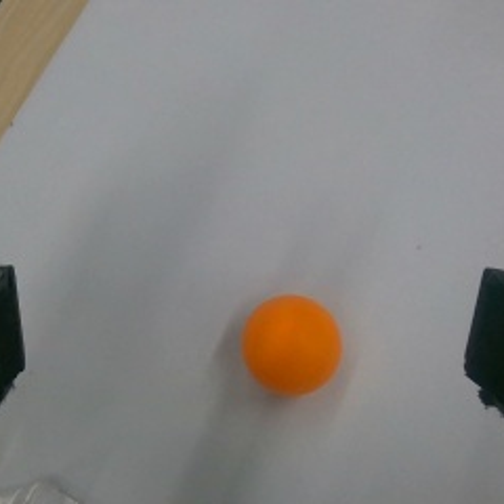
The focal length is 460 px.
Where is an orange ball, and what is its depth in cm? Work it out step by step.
Pixel: (290, 330)
Endpoints: (244, 344), (341, 344)
Apparent size = 341 - 244 = 97 px
Real size ~ 3.9 cm
Distance = focal length * real size / apparent size = 460 * 3.9 / 97 = 18.5 cm
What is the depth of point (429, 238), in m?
0.215
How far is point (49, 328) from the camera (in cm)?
23.7
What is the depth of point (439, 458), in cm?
18.5
